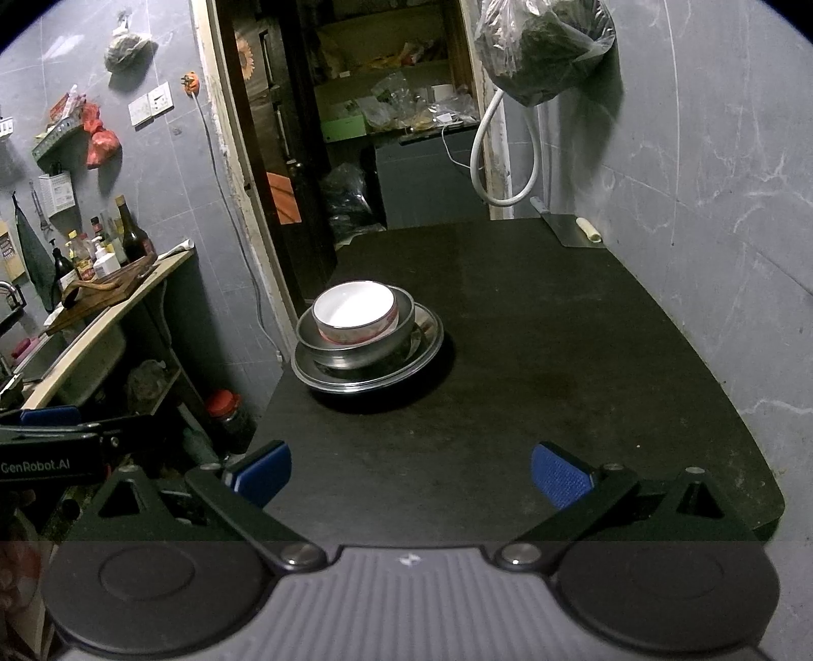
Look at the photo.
1. For a two-finger grasp, how wide is the bowl @ <351, 313>?
a. 57 mm
b. 84 mm
c. 38 mm
b
2. Estimate how far from the lens the bowl @ <351, 313> is.
a. 367 mm
b. 1222 mm
c. 819 mm
d. 548 mm
a
